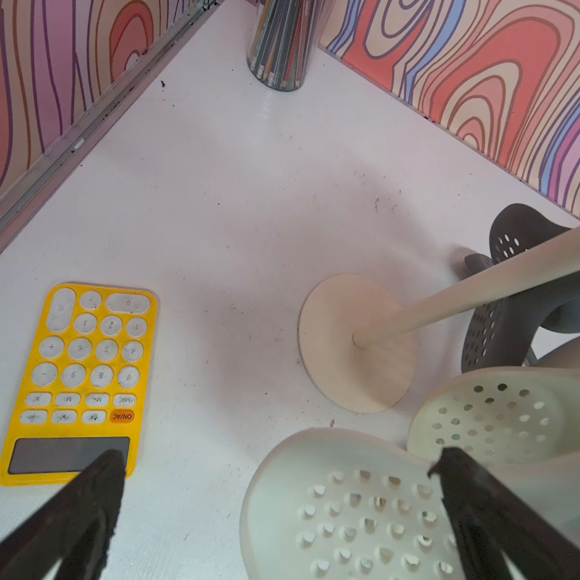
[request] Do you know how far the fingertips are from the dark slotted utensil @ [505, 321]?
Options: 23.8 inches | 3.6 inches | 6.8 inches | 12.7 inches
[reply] 6.8 inches
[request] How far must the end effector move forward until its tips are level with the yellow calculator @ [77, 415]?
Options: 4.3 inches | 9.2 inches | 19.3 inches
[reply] 4.3 inches
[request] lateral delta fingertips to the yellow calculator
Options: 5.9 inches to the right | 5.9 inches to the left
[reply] 5.9 inches to the left
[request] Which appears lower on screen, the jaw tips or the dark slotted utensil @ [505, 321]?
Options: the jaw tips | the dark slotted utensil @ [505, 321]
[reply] the jaw tips
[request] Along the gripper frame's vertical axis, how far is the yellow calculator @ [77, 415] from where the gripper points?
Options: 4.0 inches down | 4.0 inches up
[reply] 4.0 inches down
